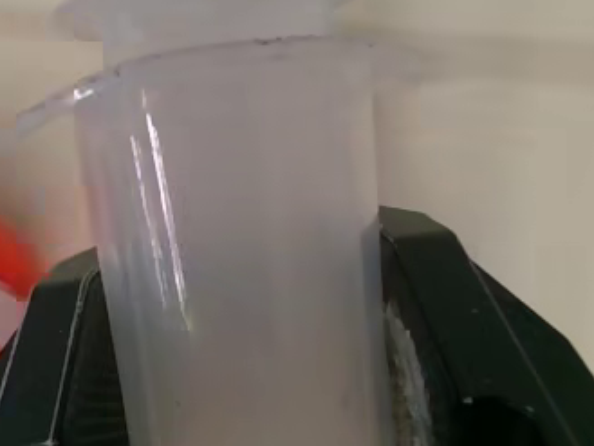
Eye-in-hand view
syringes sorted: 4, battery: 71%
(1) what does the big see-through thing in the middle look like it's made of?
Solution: cloudy plastic
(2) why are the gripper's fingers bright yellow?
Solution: they're not yellow, they're black
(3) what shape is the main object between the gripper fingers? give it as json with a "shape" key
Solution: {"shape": "cylinder"}
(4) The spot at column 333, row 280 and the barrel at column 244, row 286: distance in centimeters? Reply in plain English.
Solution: Best guess: 1.0 centimetres.
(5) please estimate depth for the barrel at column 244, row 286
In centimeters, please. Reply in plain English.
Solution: Approximately 7.6 centimetres.
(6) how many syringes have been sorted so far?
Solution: 4 syringes have been sorted so far.
